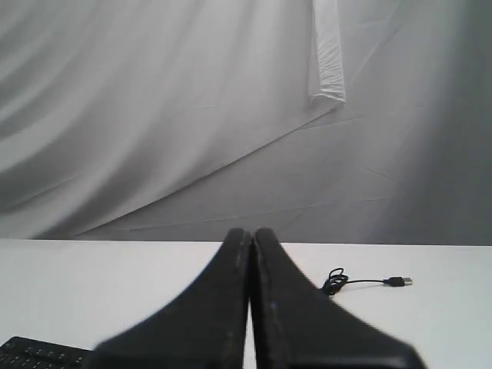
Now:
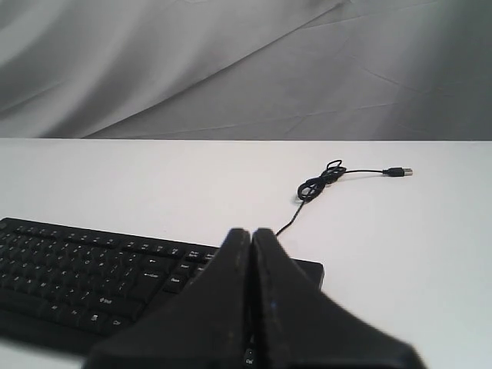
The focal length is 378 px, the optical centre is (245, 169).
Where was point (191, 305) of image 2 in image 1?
on the gripper
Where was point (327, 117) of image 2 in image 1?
[327, 209]
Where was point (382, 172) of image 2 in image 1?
[383, 282]
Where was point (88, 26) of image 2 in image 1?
[102, 129]
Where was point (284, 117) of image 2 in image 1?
[286, 209]
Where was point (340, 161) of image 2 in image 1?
[341, 270]
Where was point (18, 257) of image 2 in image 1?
out of view
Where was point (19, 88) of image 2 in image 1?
[31, 185]
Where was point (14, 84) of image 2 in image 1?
[27, 180]
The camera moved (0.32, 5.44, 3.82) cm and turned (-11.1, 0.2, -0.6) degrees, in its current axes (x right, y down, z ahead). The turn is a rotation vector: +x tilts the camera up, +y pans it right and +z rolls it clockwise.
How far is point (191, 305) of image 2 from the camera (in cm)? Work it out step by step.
Match in image 1: it moves with the camera, so can't triangulate
Depth by eye: about 7.2 cm
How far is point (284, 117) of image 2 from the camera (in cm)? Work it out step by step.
Match in image 1: (286, 209)
Lens distortion: small
Corrected for the turn = (286, 209) rotated by (11.1, -0.2, 0.6) degrees = (285, 136)
Disparity in y = 136 - 117 = 19 px
Pixels from centre = 136 - 169 = -33 px
Depth = (focal length * move down - pixels from centre * move ahead) / disparity = (378 * 5.44 - (-33) * 3.82) / 19 = (2056.32 - (-126.06)) / 19 = 2182.38 / 19 = 114.9 cm
